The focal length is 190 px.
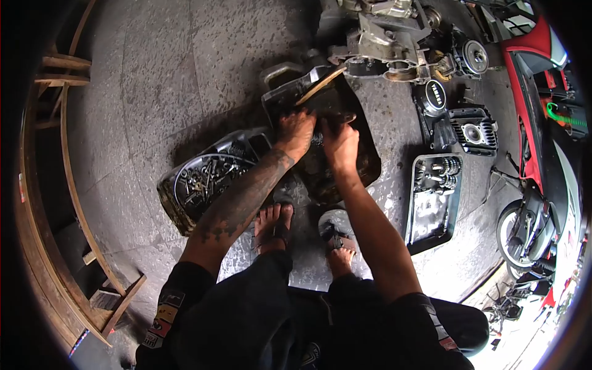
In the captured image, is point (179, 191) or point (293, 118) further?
point (179, 191)

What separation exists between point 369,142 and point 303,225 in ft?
0.927

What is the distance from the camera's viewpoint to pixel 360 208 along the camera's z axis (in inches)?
12.70

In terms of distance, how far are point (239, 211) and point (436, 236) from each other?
705 mm

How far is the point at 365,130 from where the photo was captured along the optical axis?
39.3 cm

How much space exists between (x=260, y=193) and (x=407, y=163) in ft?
1.480

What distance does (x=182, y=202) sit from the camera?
44.4 centimetres

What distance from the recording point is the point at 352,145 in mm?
353

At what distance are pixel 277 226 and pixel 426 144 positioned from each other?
507mm

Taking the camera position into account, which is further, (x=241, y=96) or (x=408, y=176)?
(x=408, y=176)

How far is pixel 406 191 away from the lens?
0.536 meters

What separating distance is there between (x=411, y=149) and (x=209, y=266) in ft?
1.913

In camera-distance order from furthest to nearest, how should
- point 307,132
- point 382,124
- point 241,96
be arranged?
point 382,124 > point 241,96 > point 307,132

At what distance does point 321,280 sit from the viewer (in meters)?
0.584

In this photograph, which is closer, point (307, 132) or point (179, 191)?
point (307, 132)

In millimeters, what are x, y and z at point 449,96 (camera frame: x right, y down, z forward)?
(508, -308, 472)

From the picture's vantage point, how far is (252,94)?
421 millimetres

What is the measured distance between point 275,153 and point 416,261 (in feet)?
2.288

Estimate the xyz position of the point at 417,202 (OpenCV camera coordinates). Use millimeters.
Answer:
(375, 60, 554)

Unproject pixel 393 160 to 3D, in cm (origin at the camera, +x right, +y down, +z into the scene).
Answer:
(25.8, -6.9, 51.1)

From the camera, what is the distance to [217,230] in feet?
0.812

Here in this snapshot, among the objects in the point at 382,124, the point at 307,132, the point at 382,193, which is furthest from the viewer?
the point at 382,193

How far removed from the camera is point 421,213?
1.868 ft
